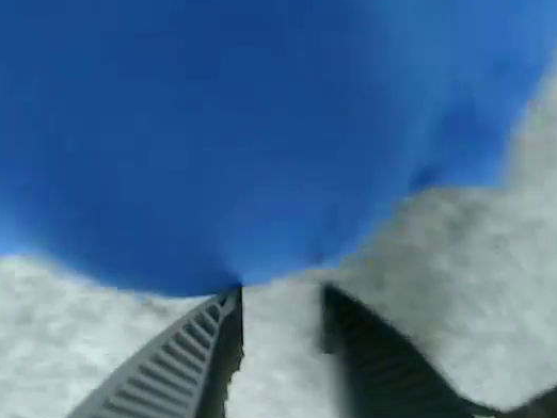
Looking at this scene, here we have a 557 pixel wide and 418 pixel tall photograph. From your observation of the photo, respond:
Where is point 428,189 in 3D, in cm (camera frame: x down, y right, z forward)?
(-0.7, 5.2, 16.8)

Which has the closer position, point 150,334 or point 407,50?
point 407,50

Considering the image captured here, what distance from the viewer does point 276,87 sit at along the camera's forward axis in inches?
5.40

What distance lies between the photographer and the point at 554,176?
17.2cm

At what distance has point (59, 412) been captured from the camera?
21.4cm

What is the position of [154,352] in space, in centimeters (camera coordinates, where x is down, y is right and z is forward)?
(3.0, -2.6, 10.0)

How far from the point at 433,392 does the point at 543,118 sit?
0.368 feet

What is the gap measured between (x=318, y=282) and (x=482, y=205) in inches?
2.62

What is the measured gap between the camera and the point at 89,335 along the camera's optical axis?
19.3 centimetres

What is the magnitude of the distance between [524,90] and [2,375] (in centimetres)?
22.6

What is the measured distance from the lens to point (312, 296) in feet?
0.610

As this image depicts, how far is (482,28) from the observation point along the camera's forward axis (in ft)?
0.452

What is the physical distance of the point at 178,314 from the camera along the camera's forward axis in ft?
0.617

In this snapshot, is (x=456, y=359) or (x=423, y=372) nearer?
(x=423, y=372)

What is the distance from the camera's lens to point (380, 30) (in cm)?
13.2

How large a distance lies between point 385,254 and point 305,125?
0.212 ft

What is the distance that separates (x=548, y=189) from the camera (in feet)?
0.575

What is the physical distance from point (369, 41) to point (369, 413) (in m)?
0.096

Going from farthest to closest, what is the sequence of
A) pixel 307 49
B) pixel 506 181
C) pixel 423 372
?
pixel 506 181 → pixel 307 49 → pixel 423 372

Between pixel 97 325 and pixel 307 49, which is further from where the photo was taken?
pixel 97 325

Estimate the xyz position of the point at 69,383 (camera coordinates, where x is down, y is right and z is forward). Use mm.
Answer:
(74, -89, 205)

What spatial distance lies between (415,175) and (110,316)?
0.126 m

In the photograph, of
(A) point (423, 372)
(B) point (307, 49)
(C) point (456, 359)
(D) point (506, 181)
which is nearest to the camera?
(A) point (423, 372)
